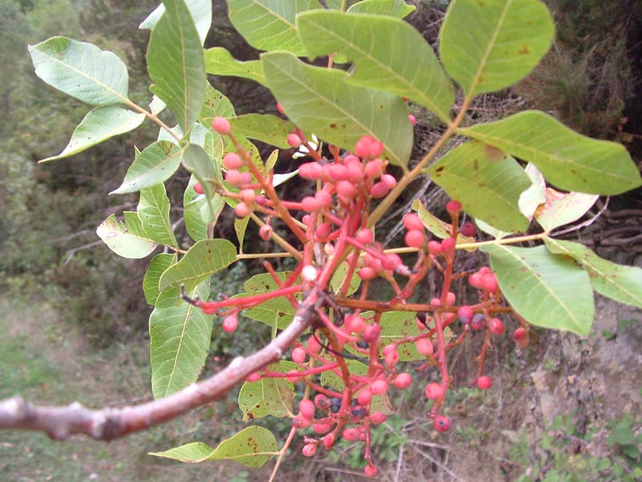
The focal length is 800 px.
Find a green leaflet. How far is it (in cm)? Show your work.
Pixel: (381, 55)
Endpoints: (301, 14), (453, 94)
Span in pixels = √((453 − 301)² + (94 − 14)²) = 172 px
Actual span ≈ 4.8 cm
Depth = focal length × actual span / span in pixels = 800 × 4.8 / 172 = 22.3 cm
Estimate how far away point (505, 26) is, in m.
0.210
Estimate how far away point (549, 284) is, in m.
0.240
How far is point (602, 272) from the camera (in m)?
0.250
